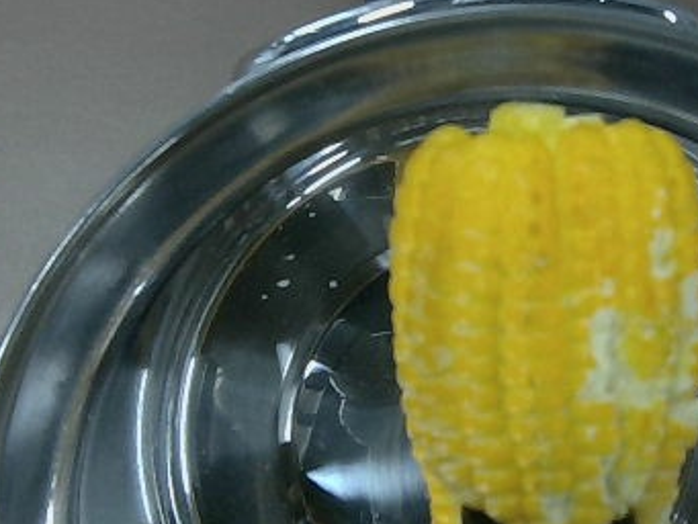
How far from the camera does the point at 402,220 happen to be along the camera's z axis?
15.6cm

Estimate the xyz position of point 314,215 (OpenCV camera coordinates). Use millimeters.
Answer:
(-9, -13, 259)

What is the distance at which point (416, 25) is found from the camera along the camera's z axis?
7.59 inches

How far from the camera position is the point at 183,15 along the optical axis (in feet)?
1.061

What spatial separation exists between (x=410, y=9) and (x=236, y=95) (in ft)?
0.130

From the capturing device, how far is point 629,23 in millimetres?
188

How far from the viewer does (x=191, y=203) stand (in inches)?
8.28

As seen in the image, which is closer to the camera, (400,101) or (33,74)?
(400,101)

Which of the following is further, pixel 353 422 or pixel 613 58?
pixel 353 422

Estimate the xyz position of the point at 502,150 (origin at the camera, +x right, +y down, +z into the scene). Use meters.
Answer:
(0.024, -0.018, 0.147)

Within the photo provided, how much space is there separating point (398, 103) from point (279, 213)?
0.170 feet

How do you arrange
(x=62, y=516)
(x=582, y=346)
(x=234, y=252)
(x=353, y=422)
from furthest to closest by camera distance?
(x=353, y=422) → (x=234, y=252) → (x=62, y=516) → (x=582, y=346)

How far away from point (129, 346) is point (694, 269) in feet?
0.446

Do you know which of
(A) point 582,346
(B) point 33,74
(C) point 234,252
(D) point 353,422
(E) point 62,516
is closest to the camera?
(A) point 582,346

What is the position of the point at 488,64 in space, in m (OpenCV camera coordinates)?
(0.030, -0.043, 0.202)

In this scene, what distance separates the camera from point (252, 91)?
195mm

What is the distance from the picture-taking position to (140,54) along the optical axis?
327 mm

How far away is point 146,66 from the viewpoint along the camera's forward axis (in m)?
0.327

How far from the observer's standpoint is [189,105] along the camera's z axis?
1.076ft

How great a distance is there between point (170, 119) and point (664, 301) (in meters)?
0.222

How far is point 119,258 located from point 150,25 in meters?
0.141
